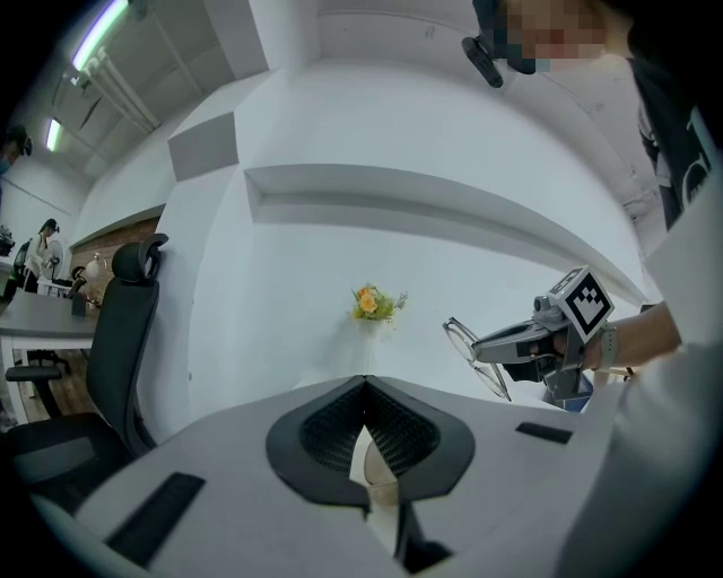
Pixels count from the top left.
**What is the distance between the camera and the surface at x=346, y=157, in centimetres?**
Close to 50.3 cm.

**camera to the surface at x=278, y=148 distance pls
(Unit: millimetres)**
The surface at x=278, y=148 sits about 510 mm away.

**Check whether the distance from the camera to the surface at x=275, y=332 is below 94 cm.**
Yes.

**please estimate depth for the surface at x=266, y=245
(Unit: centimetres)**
It's roughly 61.7 cm from the lens.

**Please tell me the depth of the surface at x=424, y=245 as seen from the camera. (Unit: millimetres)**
Maybe 632 mm.

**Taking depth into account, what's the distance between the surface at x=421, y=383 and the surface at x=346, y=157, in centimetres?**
~84.2 cm

